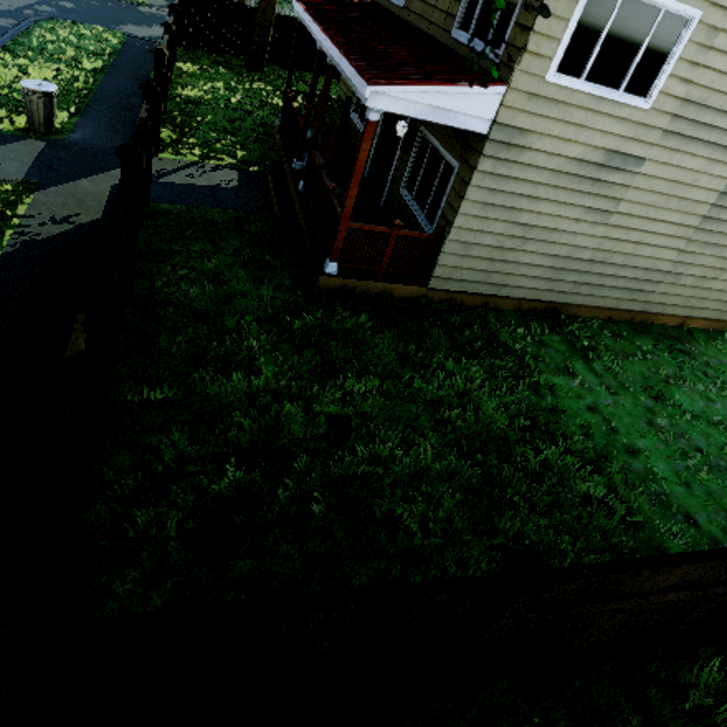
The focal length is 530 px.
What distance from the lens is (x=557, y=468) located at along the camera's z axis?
688 cm

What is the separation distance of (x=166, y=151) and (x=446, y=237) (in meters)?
7.28

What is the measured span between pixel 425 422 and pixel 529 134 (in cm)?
465

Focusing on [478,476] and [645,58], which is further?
[645,58]

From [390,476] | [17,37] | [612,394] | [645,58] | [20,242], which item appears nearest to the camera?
[390,476]

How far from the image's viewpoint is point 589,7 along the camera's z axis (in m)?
6.72

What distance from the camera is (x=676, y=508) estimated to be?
7.27 meters

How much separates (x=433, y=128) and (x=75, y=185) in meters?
6.77

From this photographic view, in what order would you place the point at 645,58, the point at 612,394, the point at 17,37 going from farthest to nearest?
the point at 17,37 → the point at 612,394 → the point at 645,58

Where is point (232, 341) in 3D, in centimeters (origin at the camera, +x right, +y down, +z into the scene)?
(-181, -34, 737)

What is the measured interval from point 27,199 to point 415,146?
706 centimetres

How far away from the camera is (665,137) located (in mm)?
8336

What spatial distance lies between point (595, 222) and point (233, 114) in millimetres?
10678

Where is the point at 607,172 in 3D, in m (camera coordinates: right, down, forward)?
(4.10, -3.23, 8.55)

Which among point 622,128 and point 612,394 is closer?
point 622,128

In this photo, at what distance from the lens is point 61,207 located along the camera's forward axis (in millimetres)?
9006

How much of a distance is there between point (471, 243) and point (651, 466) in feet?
14.4

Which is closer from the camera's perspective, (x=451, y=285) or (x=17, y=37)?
(x=451, y=285)

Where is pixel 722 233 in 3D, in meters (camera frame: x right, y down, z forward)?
(7.09, -2.59, 10.13)

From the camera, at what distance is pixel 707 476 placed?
7.94 metres

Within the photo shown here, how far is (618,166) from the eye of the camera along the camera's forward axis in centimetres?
850

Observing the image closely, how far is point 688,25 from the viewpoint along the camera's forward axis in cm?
716

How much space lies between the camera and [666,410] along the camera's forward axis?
29.6ft
